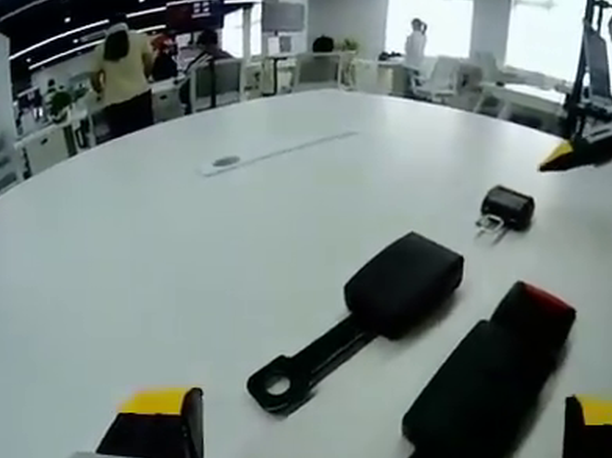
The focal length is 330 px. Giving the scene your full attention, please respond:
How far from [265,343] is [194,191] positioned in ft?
0.871

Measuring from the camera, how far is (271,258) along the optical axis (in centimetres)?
27.9

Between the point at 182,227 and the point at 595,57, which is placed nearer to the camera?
the point at 182,227

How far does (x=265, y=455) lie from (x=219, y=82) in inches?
82.96

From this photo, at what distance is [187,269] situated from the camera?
0.906 ft

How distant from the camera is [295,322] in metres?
0.217

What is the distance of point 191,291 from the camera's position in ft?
0.826

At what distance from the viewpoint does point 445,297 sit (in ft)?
0.679

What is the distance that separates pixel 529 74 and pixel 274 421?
439.6cm

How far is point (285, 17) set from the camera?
426.9 centimetres

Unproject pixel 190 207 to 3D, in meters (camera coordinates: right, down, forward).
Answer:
(-0.137, -0.025, 0.374)

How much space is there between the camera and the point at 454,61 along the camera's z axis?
311.0 cm

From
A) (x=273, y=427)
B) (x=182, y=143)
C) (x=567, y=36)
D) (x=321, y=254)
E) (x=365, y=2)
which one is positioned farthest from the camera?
(x=365, y=2)

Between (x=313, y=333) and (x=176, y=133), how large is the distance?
62.9 centimetres

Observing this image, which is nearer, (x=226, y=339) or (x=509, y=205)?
(x=226, y=339)

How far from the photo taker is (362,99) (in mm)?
856

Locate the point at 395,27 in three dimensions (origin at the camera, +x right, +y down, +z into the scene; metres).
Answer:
(1.209, -3.126, 4.284)

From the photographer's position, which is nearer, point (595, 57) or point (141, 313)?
point (141, 313)

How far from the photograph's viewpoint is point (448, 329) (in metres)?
0.197

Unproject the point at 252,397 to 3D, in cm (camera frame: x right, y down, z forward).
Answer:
(-3.4, 9.5, 17.1)

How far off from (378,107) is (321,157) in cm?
38.6

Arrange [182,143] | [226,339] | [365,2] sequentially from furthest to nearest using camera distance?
1. [365,2]
2. [182,143]
3. [226,339]

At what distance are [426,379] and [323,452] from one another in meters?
0.073
